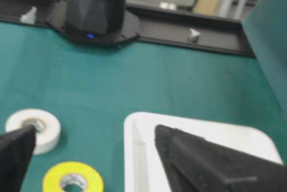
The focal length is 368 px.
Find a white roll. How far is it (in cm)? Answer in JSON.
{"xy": [47, 140], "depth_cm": 49.8}
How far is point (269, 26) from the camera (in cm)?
77.0
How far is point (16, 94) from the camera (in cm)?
59.7
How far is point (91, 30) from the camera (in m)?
0.735
